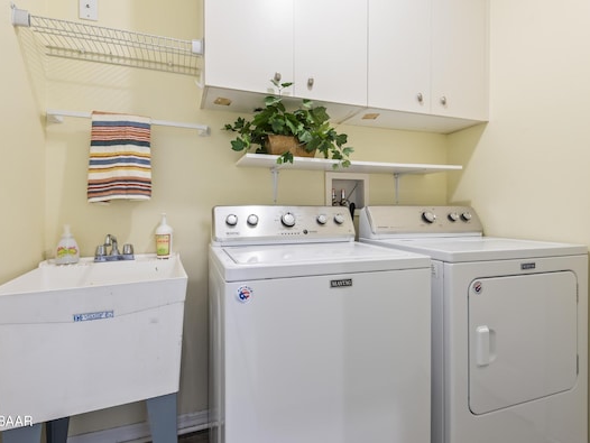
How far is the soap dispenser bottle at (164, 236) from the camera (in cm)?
151.5
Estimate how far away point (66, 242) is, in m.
1.372
